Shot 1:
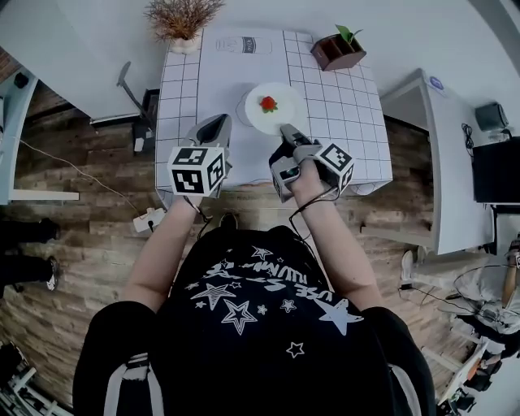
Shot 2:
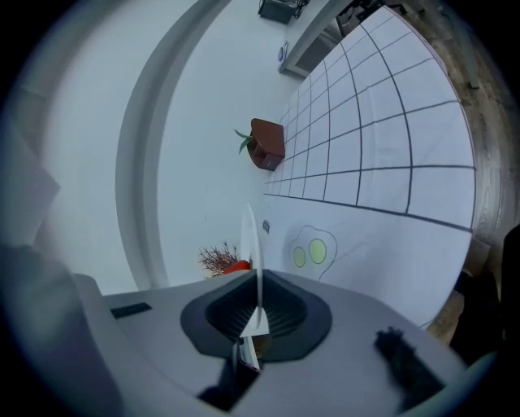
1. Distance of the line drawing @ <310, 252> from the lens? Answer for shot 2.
The estimated depth of the line drawing @ <310, 252> from the camera is 0.227 m.
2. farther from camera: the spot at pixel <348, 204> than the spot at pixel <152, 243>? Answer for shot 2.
Nope.
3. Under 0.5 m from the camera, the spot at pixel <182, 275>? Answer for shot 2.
Nope.
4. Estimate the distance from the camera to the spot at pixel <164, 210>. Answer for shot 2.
The depth of the spot at pixel <164, 210> is 0.552 m.
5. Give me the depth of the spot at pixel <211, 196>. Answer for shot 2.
Measured from the camera, the spot at pixel <211, 196> is 0.602 m away.
